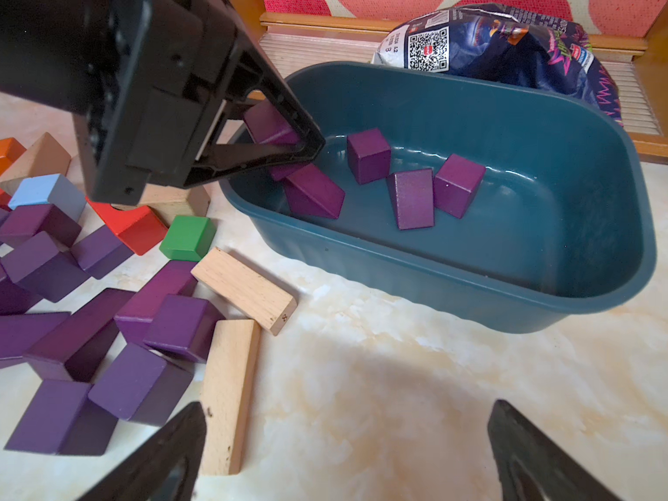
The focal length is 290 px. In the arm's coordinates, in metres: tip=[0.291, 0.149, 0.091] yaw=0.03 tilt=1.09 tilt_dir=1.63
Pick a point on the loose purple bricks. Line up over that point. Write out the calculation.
Loose purple bricks: at (55, 267)
Spot straight below the gripper: (352, 442)
Offset right in the image ≈ -0.206 m
Offset up in the image ≈ 0.094 m
Image right, in the arm's axes = (cos(yaw), sin(yaw)) = (cos(0.03), sin(0.03)) = (1.000, 0.030)
Image up, in the arm's axes = (-sin(yaw), cos(yaw)) = (-0.030, 1.000)
Move = offset right × image right + offset up × image up = -0.206 × (1.000, 0.030) + 0.094 × (-0.030, 1.000) = (-0.209, 0.088) m
Target = tip + move = (0.291, 0.149) + (-0.209, 0.088) = (0.082, 0.237) m
Distance to move = √((-0.209)² + 0.088²) = 0.227 m
Lined up to begin with (within 0.02 m)? 0.227 ≥ 0.02, so no
